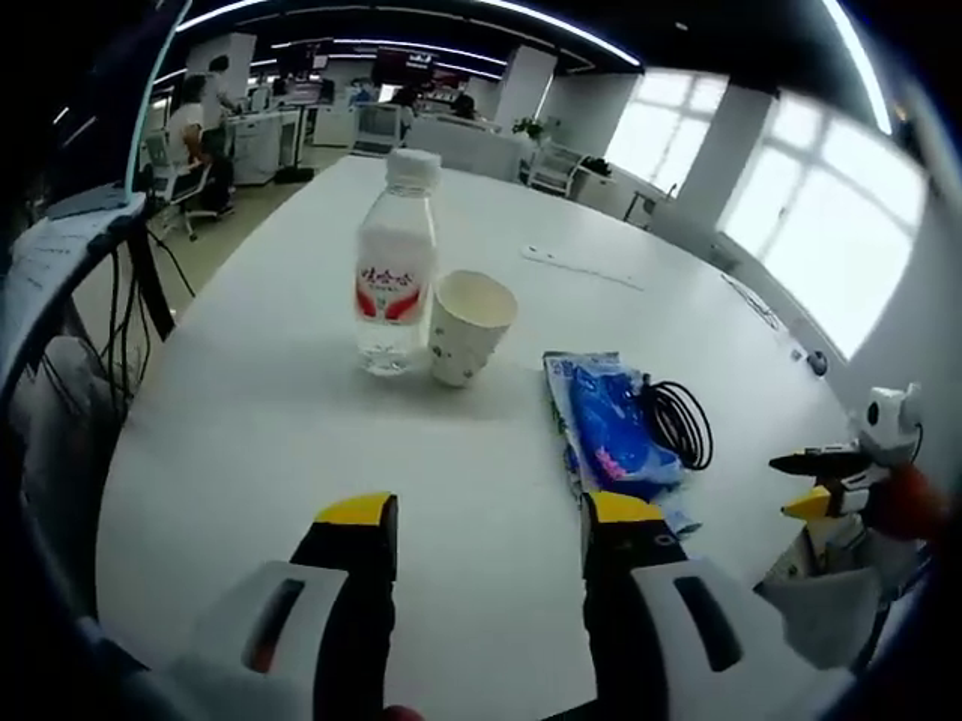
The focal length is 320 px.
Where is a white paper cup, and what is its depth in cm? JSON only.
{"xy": [475, 308], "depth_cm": 26.0}
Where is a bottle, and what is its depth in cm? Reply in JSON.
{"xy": [396, 236], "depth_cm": 17.5}
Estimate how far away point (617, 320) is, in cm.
45.8
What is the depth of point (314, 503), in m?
0.167
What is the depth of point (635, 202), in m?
2.738
